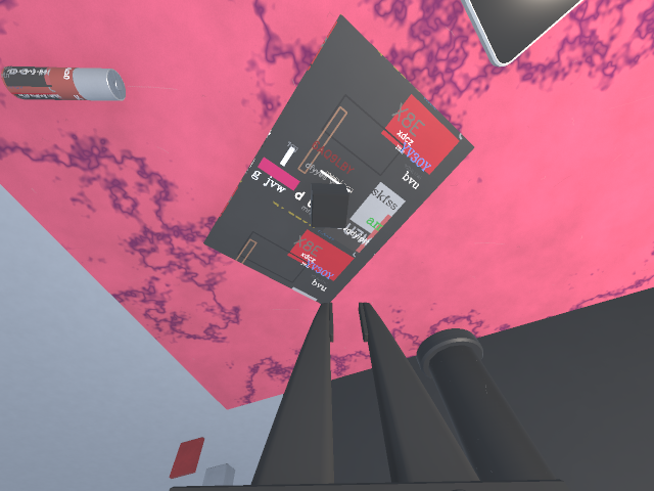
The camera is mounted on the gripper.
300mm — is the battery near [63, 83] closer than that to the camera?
yes

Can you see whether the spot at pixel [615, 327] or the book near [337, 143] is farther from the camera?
That would be the spot at pixel [615, 327].

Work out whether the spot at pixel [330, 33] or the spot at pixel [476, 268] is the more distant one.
The spot at pixel [476, 268] is the more distant one.

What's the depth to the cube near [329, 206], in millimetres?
Estimated at 213mm.

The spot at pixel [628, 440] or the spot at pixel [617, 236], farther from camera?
It would be the spot at pixel [628, 440].

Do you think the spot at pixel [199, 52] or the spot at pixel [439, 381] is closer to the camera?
The spot at pixel [199, 52] is closer to the camera.

